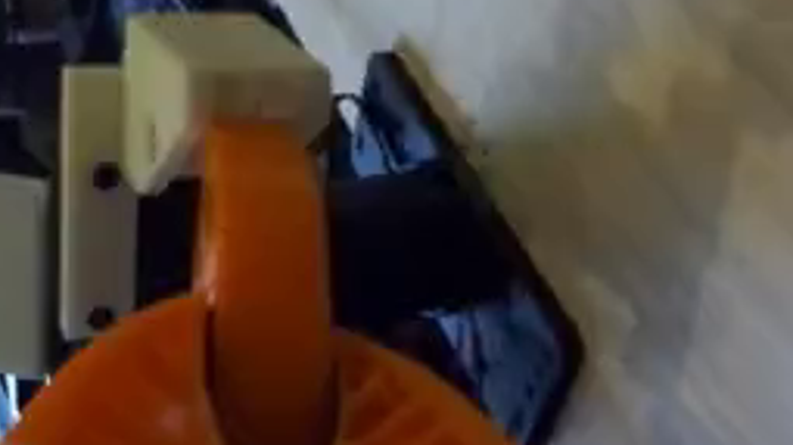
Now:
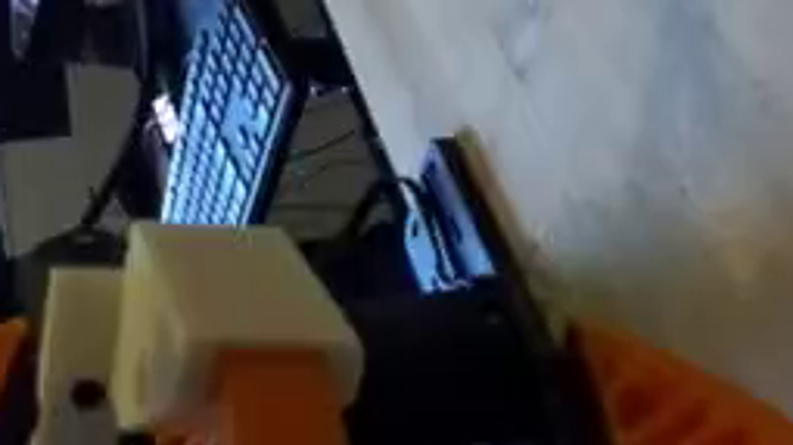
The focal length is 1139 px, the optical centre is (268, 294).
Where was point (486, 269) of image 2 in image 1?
[429, 152]
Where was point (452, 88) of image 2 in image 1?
[386, 6]
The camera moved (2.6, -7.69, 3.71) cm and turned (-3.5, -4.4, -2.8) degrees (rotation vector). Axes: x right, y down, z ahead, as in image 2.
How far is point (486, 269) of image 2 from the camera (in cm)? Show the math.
In image 1: (429, 152)
Lens distortion: small
Corrected for the turn = (429, 152) rotated by (3.5, 4.4, 2.8) degrees = (530, 89)
Shift in y = 89 - 269 = -180 px
Pixels from centre = 89 - 294 = -205 px
Depth = (focal length · move down - pixels from centre · move ahead) / shift = (1139 · (-7.69) - (-205) · 3.71) / (-180) = (-8758.91 - (-760.55)) / (-180) = -7998.36 / (-180) = 44.4 cm
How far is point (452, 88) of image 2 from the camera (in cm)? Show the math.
In image 1: (386, 6)
Lens distortion: small
Corrected for the turn = (386, 6) rotated by (3.5, 4.4, 2.8) degrees = (494, -65)
Shift in y = -65 - 88 = -153 px
Pixels from centre = -65 - 294 = -359 px
Depth = (focal length · move down - pixels from centre · move ahead) / shift = (1139 · (-7.69) - (-359) · 3.71) / (-153) = (-8758.91 - (-1331.89)) / (-153) = -7427.02 / (-153) = 48.5 cm
